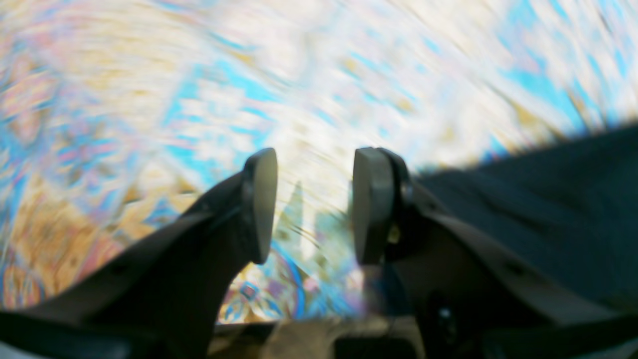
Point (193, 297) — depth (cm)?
7.1 centimetres.

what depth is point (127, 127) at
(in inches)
8.6 inches.

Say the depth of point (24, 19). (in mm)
226 millimetres.

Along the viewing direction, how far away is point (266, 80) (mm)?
194 millimetres.

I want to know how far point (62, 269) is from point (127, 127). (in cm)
15.0 centimetres.

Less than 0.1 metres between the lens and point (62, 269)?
No.

